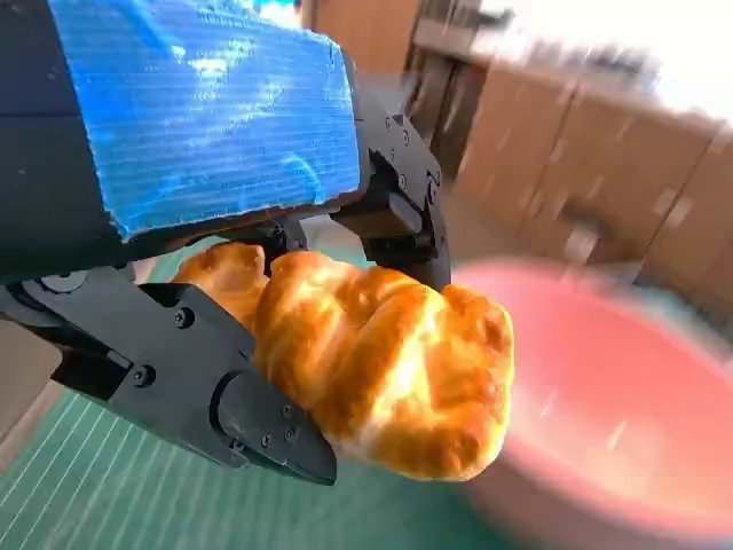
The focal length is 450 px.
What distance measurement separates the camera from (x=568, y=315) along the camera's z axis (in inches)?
13.24

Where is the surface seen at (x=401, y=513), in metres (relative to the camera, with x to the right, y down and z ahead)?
(0.021, 0.138, 0.261)

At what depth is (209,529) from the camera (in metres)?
0.23

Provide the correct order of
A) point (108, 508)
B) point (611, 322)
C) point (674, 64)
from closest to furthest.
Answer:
point (108, 508) → point (611, 322) → point (674, 64)

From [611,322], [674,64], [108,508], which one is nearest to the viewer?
[108,508]

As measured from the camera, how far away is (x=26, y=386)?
0.924 ft

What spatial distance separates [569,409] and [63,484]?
1.061 feet

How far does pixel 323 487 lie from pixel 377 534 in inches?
1.59

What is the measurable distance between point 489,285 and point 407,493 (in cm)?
15.5

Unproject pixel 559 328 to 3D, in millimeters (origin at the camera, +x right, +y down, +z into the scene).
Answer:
(147, 38, 339)

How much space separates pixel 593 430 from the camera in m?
0.31

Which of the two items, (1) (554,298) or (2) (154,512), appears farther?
(1) (554,298)

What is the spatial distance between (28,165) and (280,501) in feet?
0.81

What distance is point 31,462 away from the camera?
0.24 m

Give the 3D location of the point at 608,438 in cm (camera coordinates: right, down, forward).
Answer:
(16.7, 11.0, 30.5)

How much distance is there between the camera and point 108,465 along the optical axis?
0.25m

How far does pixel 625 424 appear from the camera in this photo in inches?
12.00

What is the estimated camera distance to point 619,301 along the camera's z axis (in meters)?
0.33

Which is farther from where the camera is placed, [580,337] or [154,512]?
[580,337]

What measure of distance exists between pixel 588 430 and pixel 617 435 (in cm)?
1.9

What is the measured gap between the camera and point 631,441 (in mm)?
295

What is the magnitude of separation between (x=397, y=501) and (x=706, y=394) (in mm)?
201

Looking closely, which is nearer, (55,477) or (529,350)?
(55,477)
